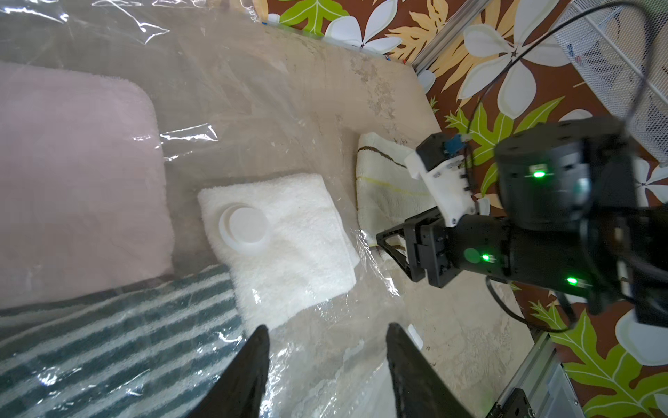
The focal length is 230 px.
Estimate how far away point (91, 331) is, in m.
0.161
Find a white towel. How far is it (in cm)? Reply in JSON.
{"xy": [302, 272], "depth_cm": 26.0}
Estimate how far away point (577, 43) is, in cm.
40.9
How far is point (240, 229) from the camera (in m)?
0.235
